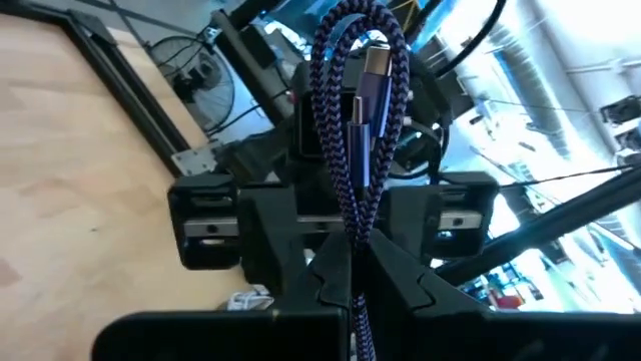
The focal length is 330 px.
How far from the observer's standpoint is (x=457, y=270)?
1.784ft

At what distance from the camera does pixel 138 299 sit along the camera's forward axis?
16.11 inches

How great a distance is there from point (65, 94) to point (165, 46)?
1477 millimetres

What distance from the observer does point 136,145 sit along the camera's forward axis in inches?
21.73

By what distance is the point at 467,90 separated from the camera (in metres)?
4.894

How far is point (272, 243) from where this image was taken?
0.148 metres

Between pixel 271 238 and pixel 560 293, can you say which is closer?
pixel 271 238

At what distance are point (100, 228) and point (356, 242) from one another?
44.1 centimetres

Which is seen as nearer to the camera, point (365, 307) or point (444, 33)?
point (365, 307)

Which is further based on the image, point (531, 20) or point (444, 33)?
point (444, 33)

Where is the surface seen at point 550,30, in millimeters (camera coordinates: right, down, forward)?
(2590, -1746, 3655)

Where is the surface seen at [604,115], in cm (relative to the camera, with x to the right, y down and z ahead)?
(292.0, -70.7, 333.0)

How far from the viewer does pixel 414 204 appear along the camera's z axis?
0.167 meters

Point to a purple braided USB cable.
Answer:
(346, 110)

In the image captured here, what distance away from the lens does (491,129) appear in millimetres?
4769

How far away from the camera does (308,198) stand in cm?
19.0

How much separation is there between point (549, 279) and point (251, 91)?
204.23 inches

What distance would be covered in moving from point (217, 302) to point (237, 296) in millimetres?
38
